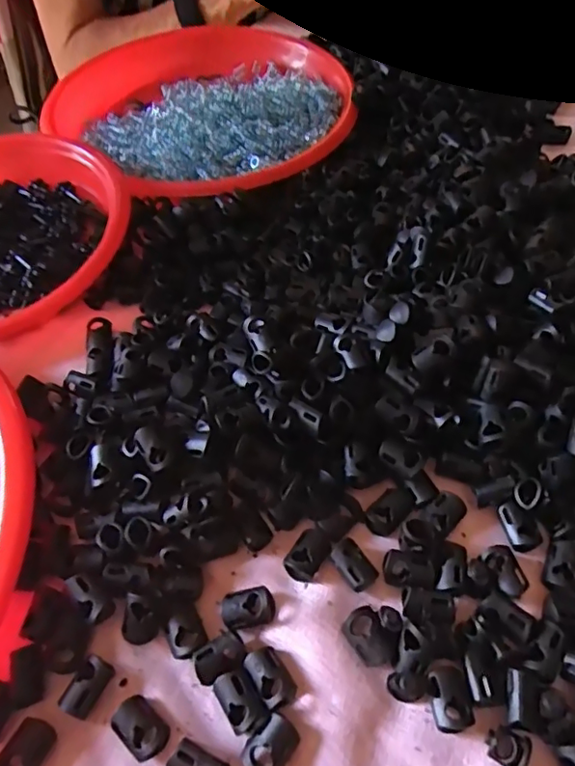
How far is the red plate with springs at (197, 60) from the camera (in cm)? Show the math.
Edge pixels: (39, 129), (352, 84)
Actual span ≈ 23.9 cm
Apparent span = √((352 − 39)² + (129 − 84)²) = 316 px
Focal length ≈ 560 px
Depth = focal length × actual span / apparent span = 560 × 23.9 / 316 = 42.4 cm
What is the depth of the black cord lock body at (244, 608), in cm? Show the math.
Edge pixels: (220, 615), (275, 602)
Actual span ≈ 2.2 cm
Apparent span = √((275 − 220)² + (615 − 602)²) = 57 px
Depth = focal length × actual span / apparent span = 560 × 2.2 / 57 = 21.6 cm
